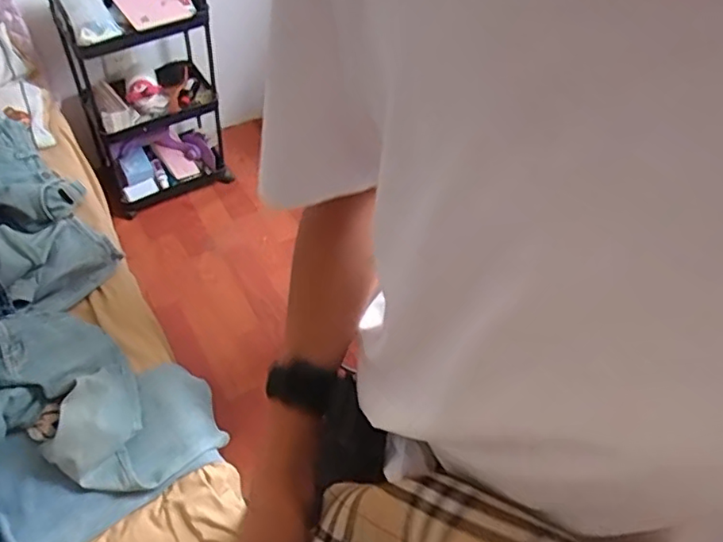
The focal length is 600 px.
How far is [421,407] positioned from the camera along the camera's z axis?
346mm

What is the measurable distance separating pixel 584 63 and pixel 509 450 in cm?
17.4

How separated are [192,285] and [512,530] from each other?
4.833 ft

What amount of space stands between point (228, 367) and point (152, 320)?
0.339m

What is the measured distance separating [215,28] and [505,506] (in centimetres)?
151.5

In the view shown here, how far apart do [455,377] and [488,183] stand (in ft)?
0.339

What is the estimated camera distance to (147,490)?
3.074ft

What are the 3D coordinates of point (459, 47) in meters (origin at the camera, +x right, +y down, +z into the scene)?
(0.036, -0.085, 0.238)

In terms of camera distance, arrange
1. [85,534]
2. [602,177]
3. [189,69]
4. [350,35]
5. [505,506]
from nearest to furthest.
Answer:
1. [602,177]
2. [350,35]
3. [505,506]
4. [85,534]
5. [189,69]

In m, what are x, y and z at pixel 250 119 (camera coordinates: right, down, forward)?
(-0.402, -0.538, 2.121)

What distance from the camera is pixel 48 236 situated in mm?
1209

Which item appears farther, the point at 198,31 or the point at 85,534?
the point at 198,31

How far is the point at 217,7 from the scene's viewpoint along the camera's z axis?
154.2cm

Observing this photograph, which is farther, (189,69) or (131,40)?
(189,69)

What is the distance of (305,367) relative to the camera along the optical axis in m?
0.451

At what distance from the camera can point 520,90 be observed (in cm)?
23.2

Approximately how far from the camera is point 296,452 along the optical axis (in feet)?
1.438

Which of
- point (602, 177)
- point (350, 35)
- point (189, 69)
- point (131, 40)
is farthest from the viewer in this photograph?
point (189, 69)

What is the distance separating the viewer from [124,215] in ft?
5.820

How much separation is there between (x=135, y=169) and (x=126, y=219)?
0.572ft

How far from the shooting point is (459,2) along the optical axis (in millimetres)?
235

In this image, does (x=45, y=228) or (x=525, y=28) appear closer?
(x=525, y=28)

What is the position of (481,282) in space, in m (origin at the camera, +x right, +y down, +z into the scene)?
(0.048, 0.005, 0.253)
